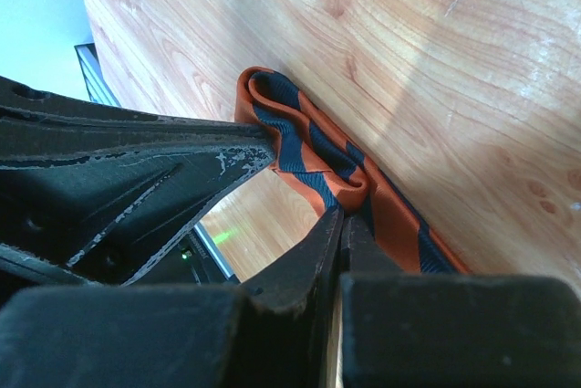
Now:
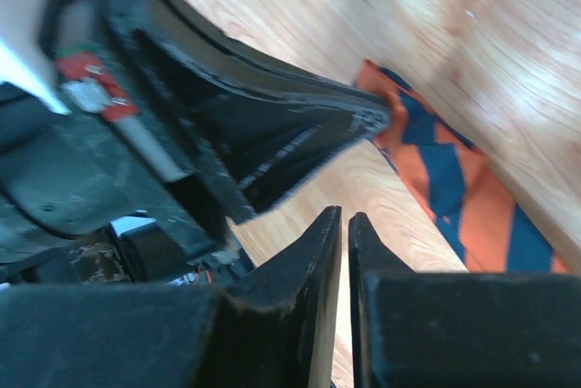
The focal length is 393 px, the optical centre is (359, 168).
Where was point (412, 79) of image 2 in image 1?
[312, 80]
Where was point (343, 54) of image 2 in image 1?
[248, 58]
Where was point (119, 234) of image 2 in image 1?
hidden
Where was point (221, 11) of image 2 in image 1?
[154, 29]
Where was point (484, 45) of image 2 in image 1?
[368, 23]
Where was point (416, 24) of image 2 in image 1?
[298, 9]
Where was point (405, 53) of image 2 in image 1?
[298, 48]
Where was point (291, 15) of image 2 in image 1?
[200, 22]
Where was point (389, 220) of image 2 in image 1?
hidden
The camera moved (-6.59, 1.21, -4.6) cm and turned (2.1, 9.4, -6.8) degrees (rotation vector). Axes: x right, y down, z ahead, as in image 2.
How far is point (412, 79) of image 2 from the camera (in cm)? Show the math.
Same point in image 1: (312, 80)
Lens distortion: small
With the camera's turn undone = (312, 80) rotated by (-2.1, -9.4, 6.8) degrees = (256, 84)
Parallax in x = 256 - 412 = -156 px
Pixels from centre = 256 - 359 = -103 px
Depth = (focal length * move right - pixels from centre * move ahead) / parallax = (393 * (-6.59) - (-103) * (-4.6)) / (-156) = (-2589.87 - 473.8) / (-156) = -3063.67 / (-156) = 19.6 cm
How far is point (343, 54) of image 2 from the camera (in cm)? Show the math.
Same point in image 1: (248, 58)
Lens distortion: small
With the camera's turn undone = (248, 58) rotated by (-2.1, -9.4, 6.8) degrees = (190, 50)
Parallax in x = 190 - 343 = -153 px
Pixels from centre = 190 - 359 = -169 px
Depth = (focal length * move right - pixels from centre * move ahead) / parallax = (393 * (-6.59) - (-169) * (-4.6)) / (-153) = (-2589.87 - 777.4) / (-153) = -3367.27 / (-153) = 22.0 cm
